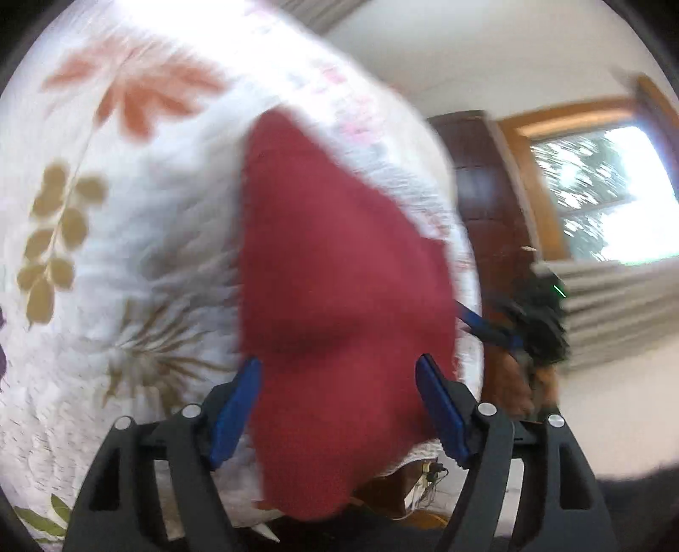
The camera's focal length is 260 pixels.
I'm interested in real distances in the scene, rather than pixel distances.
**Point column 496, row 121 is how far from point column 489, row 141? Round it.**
About 0.2 m.

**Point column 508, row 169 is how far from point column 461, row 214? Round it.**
About 0.4 m.

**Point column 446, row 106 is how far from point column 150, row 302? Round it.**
About 2.2 m.

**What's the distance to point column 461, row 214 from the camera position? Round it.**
About 1.3 m.

